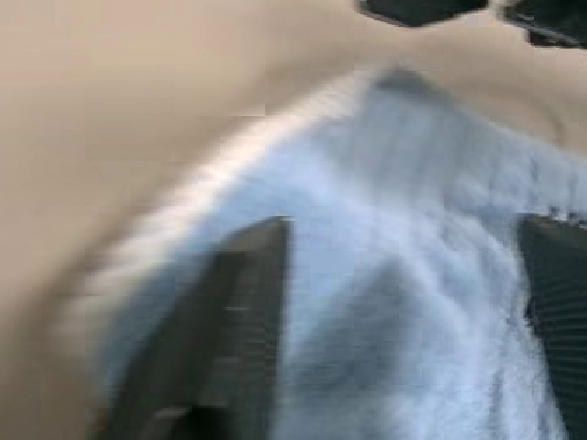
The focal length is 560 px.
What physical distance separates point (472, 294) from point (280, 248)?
3.25 inches

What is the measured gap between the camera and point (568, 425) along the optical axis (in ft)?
0.26

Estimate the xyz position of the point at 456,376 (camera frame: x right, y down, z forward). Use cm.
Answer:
(4.0, 3.9, 13.4)

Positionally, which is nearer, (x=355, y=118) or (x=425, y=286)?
(x=425, y=286)

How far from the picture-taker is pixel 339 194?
0.18 meters

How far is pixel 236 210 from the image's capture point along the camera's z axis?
0.15 metres

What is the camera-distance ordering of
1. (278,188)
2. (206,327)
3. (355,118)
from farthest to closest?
(355,118) → (278,188) → (206,327)

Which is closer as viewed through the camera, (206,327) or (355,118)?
(206,327)

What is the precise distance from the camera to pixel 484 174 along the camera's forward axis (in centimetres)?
21.3

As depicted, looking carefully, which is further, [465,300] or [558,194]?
[558,194]

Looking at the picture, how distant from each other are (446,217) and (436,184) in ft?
0.06

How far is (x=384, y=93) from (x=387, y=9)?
0.146 ft

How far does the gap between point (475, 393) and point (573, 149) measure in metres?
0.18

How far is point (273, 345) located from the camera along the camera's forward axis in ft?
0.28

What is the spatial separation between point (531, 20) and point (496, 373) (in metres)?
0.13

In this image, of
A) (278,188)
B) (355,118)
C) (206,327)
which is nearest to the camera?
(206,327)

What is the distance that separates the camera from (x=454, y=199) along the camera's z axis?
0.643ft

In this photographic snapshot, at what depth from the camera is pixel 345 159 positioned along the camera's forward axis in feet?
0.65

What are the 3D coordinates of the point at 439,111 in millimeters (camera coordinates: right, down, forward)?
(66, -49, 241)

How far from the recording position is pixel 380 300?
0.14 metres

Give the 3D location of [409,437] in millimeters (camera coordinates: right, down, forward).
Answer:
(25, 47, 120)

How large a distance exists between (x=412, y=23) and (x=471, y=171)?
64mm

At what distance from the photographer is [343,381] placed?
12.3 cm
